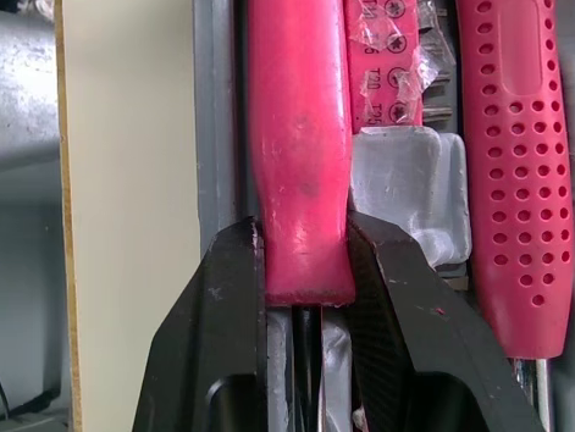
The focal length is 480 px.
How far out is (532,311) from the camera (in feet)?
0.356

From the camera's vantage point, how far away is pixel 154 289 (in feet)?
0.416

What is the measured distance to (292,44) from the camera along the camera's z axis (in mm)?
90

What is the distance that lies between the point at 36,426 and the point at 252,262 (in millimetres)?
299

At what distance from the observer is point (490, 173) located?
4.28 inches

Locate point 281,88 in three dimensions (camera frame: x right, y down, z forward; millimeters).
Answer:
(-1, -24, 90)

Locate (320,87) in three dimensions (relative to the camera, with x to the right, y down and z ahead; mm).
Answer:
(6, -24, 91)

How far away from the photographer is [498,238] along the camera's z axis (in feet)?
0.363

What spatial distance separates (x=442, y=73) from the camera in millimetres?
112

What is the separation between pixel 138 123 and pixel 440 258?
0.083 m

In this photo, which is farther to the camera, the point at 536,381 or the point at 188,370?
the point at 536,381

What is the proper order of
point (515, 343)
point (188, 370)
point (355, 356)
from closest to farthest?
point (188, 370), point (355, 356), point (515, 343)

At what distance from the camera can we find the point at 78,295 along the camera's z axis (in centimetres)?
12.7

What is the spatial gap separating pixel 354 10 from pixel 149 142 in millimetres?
61

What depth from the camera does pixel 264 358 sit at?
6.2 cm

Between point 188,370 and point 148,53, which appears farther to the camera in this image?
point 148,53

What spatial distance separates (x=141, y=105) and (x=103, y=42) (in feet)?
0.067

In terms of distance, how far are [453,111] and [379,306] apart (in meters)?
0.062

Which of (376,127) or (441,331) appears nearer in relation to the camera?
(441,331)

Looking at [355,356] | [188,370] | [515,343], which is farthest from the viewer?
[515,343]

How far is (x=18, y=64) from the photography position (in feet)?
0.805

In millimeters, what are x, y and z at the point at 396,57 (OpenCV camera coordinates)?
(24, -35, 106)

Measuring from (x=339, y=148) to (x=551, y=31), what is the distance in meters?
0.059
